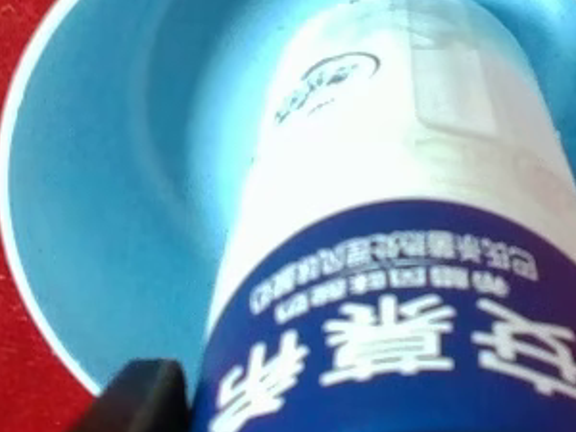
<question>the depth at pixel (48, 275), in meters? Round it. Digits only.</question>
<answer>0.21</answer>
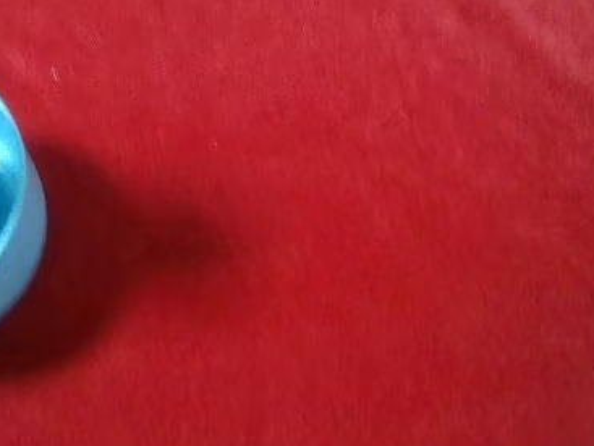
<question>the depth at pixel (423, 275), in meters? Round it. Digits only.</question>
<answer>0.40</answer>
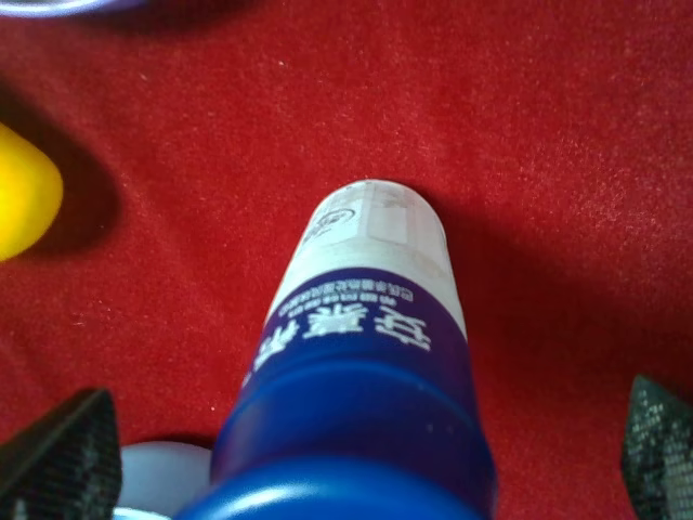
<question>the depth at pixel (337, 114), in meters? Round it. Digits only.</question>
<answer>0.23</answer>
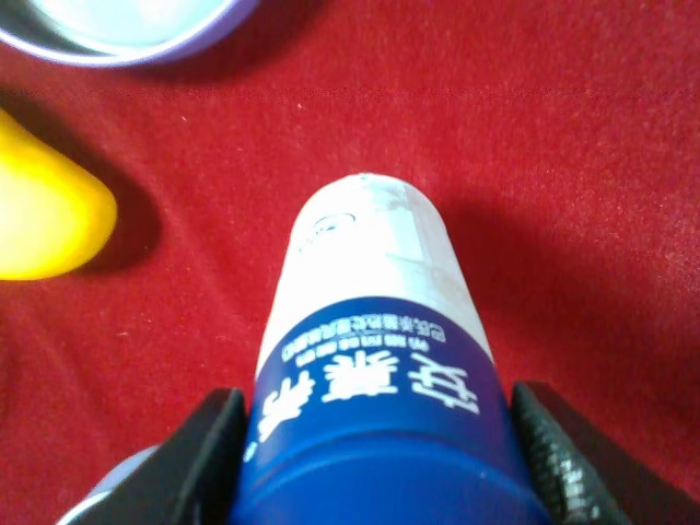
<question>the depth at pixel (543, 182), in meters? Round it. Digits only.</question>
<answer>0.28</answer>
